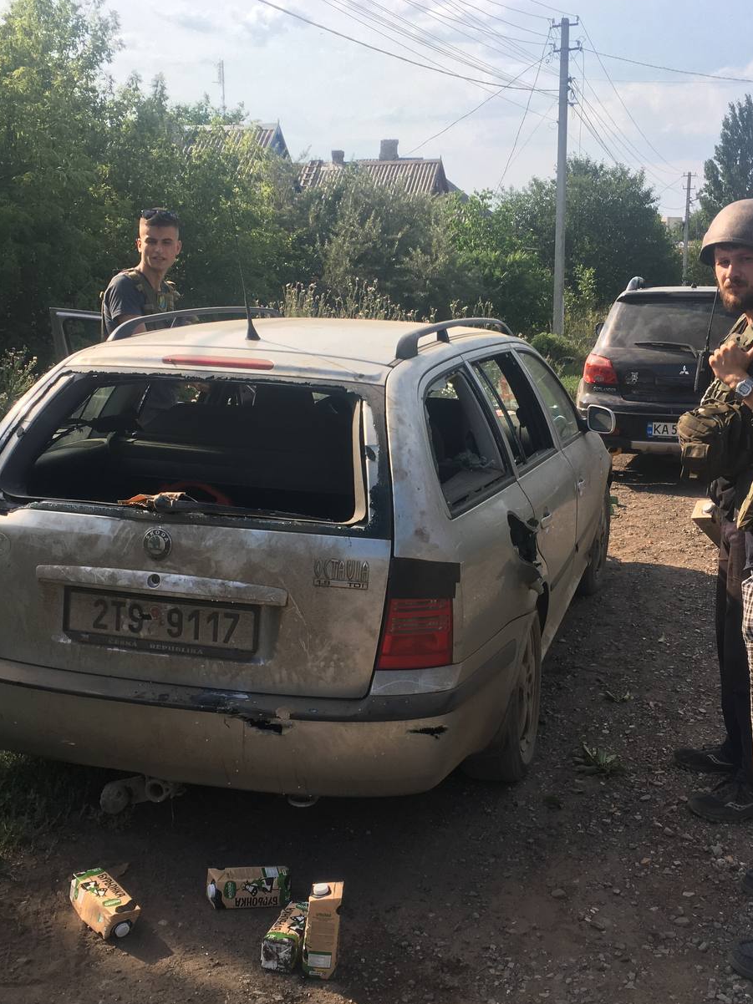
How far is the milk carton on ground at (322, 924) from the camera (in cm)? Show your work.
Endpoints: (326, 882), (318, 979)
Actual span ≈ 26.3 cm
Span in pixels = sqrt((326 - 318)^2 + (979 - 882)^2) = 97 px
Focal length ≈ 1030 px
Depth = focal length * actual span / span in pixels = 1030 * 26.3 / 97 = 279.3 cm
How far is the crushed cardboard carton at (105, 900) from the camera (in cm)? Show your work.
Endpoints: (74, 874), (129, 933)
Actual span ≈ 23.3 cm
Span in pixels = sqrt((129 - 74)^2 + (933 - 874)^2) = 81 px
Depth = focal length * actual span / span in pixels = 1030 * 23.3 / 81 = 296.3 cm
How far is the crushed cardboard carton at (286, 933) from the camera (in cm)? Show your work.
Endpoints: (291, 902), (282, 974)
Actual span ≈ 19.8 cm
Span in pixels = sqrt((291 - 282)^2 + (974 - 902)^2) = 73 px
Depth = focal length * actual span / span in pixels = 1030 * 19.8 / 73 = 279.4 cm
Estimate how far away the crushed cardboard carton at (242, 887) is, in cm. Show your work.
Endpoints: (205, 889), (289, 886)
Actual span ≈ 25.3 cm
Span in pixels = sqrt((289 - 205)^2 + (889 - 886)^2) = 84 px
Depth = focal length * actual span / span in pixels = 1030 * 25.3 / 84 = 310.2 cm
